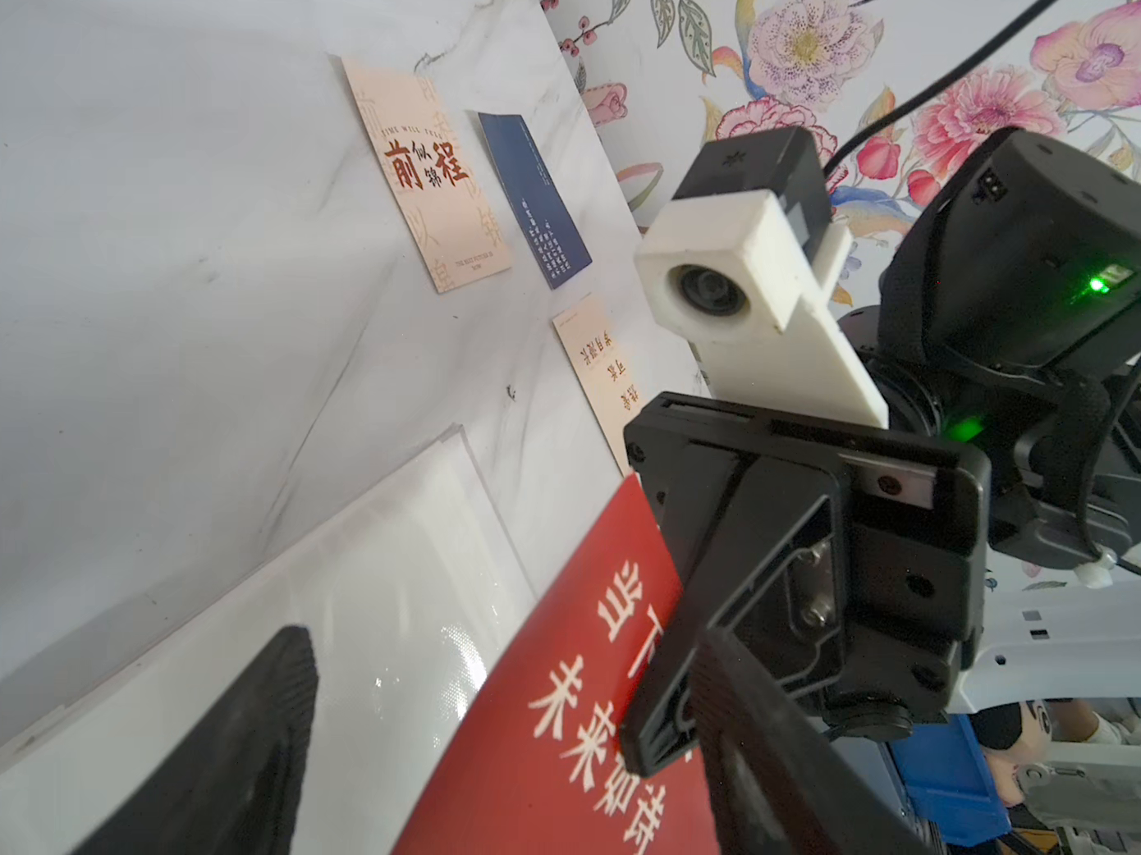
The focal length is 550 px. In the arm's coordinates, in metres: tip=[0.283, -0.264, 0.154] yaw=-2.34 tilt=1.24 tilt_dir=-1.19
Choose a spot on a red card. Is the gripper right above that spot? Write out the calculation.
Red card: pixel (535, 788)
Where the gripper would land: (484, 666)
Error right in the image ≈ 0.016 m
Error up in the image ≈ -0.018 m
Image right, in the arm's axes = (cos(yaw), sin(yaw)) = (cos(-2.34), sin(-2.34)) = (-0.696, -0.718)
Image up, in the arm's axes = (-sin(yaw), cos(yaw)) = (0.718, -0.696)
Move = error right × image right + error up × image up = 0.016 × (-0.696, -0.718) + (-0.018) × (0.718, -0.696) = (-0.024, 0.001) m
Goal = tip + move = (0.283, -0.264) + (-0.024, 0.001) = (0.259, -0.263) m
Distance to move = √((-0.024)² + 0.001²) = 0.024 m
Lined up (within 0.02 m)? 0.024 ≥ 0.02, so no
